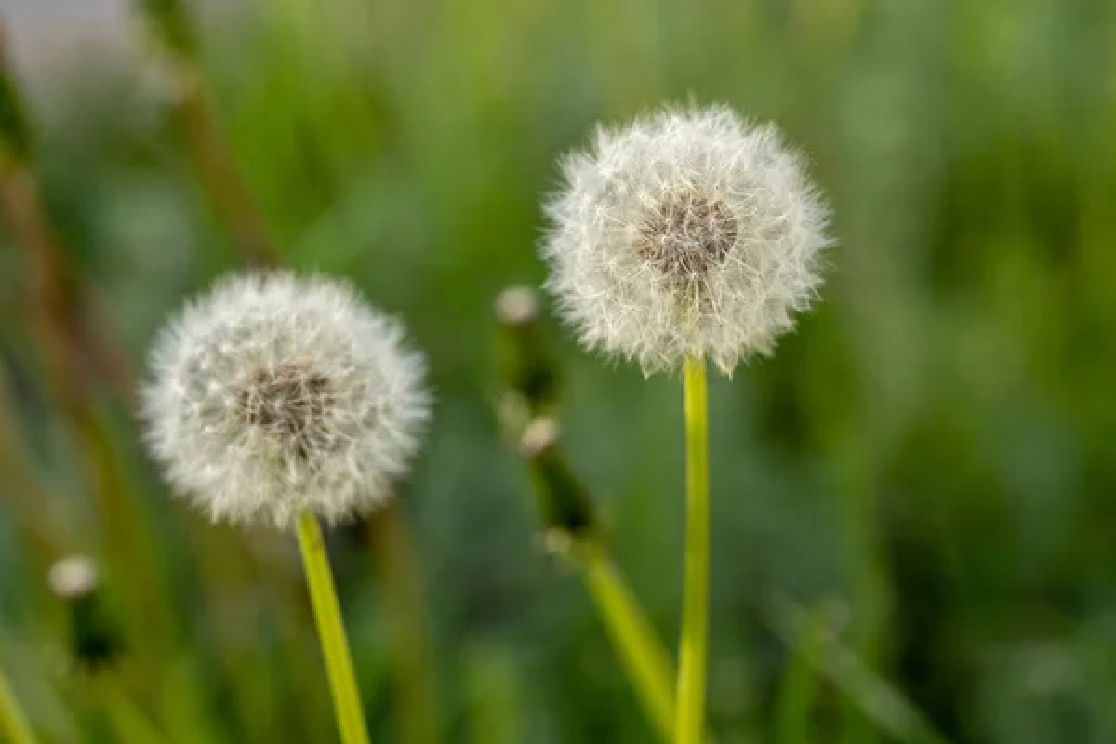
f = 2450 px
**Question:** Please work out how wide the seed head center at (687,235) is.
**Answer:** about 1.6 cm

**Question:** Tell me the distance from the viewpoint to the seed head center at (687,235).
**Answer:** about 38.1 cm

